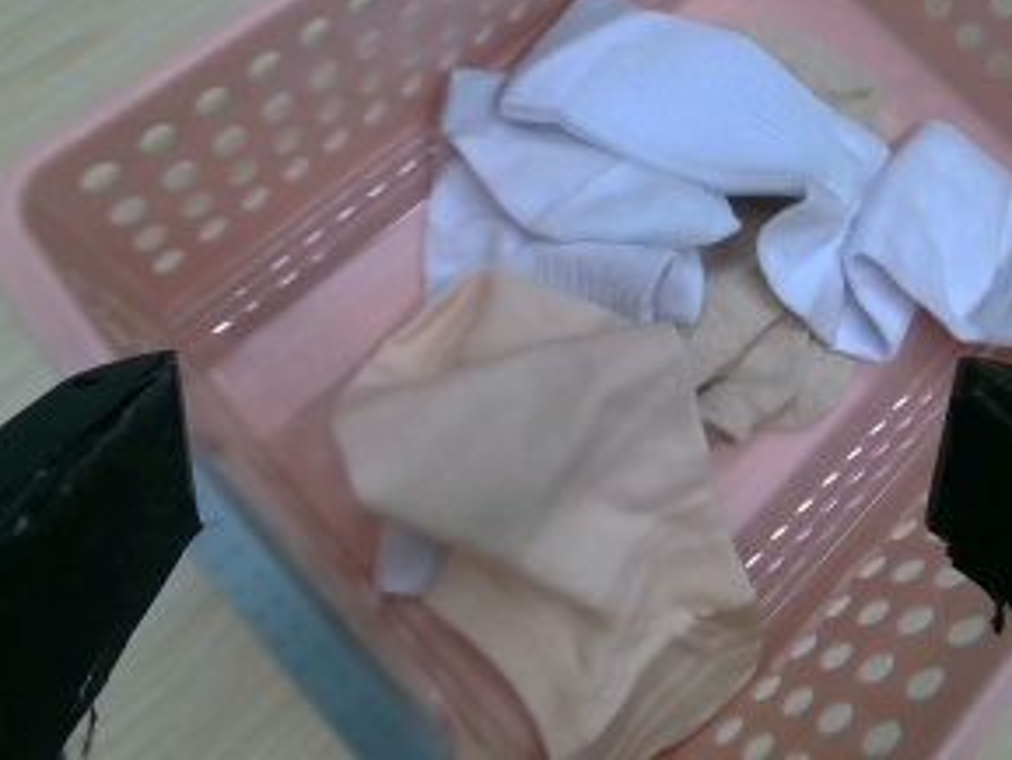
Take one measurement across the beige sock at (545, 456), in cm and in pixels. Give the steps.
Real span ≈ 14.0 cm
Edges: (443, 298), (711, 713)
Span in pixels = √((711 − 443)² + (713 − 298)²) = 494 px
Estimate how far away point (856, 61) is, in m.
0.273
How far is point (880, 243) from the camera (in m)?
0.231
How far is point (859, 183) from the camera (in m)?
0.244
